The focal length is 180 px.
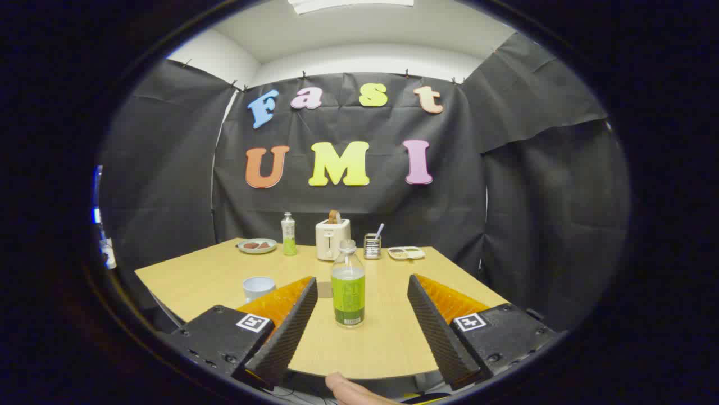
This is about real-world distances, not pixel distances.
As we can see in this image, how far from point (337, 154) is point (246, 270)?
2.675 ft

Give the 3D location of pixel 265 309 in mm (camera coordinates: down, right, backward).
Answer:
(75, -62, -82)

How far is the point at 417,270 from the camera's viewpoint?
57.6 cm

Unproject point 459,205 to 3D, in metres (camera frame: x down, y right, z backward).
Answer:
(-0.004, 0.550, -0.952)

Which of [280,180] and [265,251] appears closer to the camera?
[265,251]

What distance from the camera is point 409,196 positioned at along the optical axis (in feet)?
3.194

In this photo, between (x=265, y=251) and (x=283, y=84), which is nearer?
(x=265, y=251)

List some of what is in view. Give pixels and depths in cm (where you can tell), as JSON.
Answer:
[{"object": "plate", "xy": [256, 246], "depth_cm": 75.1}, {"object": "round grey coaster", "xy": [324, 289], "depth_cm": 44.5}, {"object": "small metal holder", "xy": [372, 246], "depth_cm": 73.0}, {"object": "white toaster", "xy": [332, 238], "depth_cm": 67.2}, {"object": "pale cup", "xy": [259, 287]}, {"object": "bottle", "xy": [347, 284], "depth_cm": 26.5}]

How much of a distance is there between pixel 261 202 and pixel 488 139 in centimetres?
143.4

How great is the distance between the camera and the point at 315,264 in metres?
0.643

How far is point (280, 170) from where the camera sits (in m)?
0.976

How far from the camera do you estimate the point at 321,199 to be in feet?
3.202

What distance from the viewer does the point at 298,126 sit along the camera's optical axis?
0.988 meters

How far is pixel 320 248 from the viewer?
0.678 metres

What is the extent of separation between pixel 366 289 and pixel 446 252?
2.283 ft

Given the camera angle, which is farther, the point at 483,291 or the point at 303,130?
the point at 303,130

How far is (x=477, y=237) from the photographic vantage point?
0.926m

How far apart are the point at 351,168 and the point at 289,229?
1.654 feet
